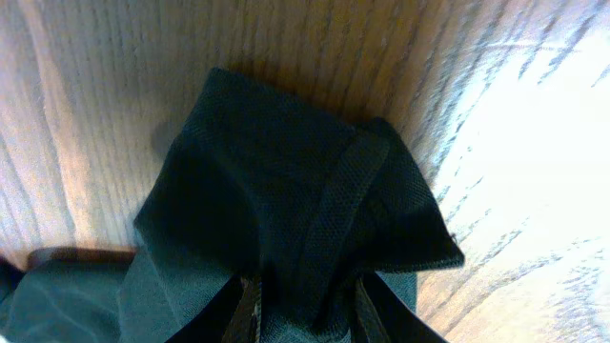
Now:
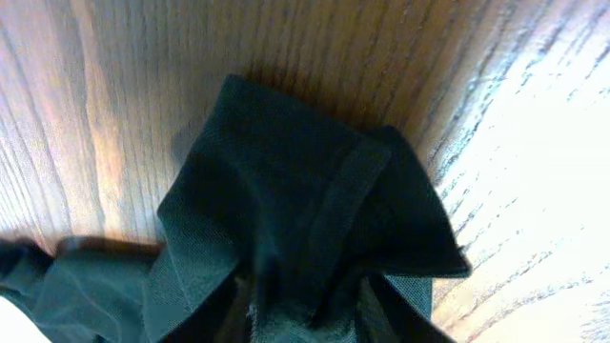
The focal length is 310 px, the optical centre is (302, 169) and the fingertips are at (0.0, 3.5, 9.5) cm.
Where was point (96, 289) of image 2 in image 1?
[70, 302]
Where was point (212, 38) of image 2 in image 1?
[165, 29]
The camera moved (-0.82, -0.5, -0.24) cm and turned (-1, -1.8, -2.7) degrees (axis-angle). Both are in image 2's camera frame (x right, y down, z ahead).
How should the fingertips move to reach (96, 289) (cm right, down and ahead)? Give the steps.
Match in image 1: (70, 302)
Lens distortion: small, but the point shifts too little to triangulate reliably
Estimated depth ≈ 19.0 cm
Right of the camera = (x - centre x) * depth / focal length = (96 - 302) * 19.0 / 310 = -12.6 cm
Down from the camera = (y - centre y) * depth / focal length = (289 - 169) * 19.0 / 310 = 7.4 cm
Offset = (right, down, depth) - fingertips = (-12.6, 7.4, 19.0) - (0.0, 3.5, 9.5) = (-12.6, 3.9, 9.5) cm
Between the fingers? no
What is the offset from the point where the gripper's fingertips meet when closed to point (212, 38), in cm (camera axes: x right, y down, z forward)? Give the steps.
Match in image 1: (165, 29)
Lens distortion: small
Without the rotation = (165, 29) rotated by (1, 1.8, 2.7) degrees = (182, 18)
Disparity in x = 182 - 212 = -30 px
Pixels from centre = 182 - 302 = -120 px
Depth = (focal length * move right - pixels from centre * move ahead) / disparity = (310 * (-0.82) - (-120) * (-0.24)) / (-30) = (-254.2 - 28.8) / (-30) = -283 / (-30) = 9.4 cm
Right of the camera = (x - centre x) * depth / focal length = (212 - 302) * 9.4 / 310 = -2.7 cm
Down from the camera = (y - centre y) * depth / focal length = (38 - 169) * 9.4 / 310 = -4.0 cm
Offset = (right, down, depth) - fingertips = (-2.7, -4.0, 9.4) - (0.0, 3.5, 9.5) = (-2.7, -7.5, -0.1) cm
Between the fingers? no
